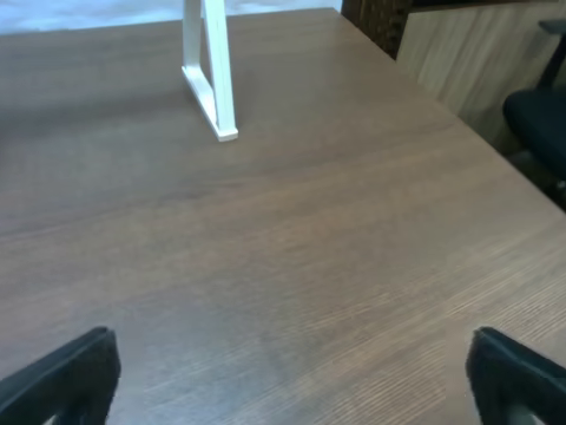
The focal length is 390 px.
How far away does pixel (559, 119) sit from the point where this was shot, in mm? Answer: about 1233mm
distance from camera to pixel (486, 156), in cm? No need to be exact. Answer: about 55cm
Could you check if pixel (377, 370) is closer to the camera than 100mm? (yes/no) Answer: no
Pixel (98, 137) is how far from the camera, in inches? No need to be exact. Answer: about 19in
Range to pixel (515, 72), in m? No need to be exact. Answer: about 1.43m
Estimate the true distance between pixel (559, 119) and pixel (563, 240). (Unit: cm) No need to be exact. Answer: about 101cm
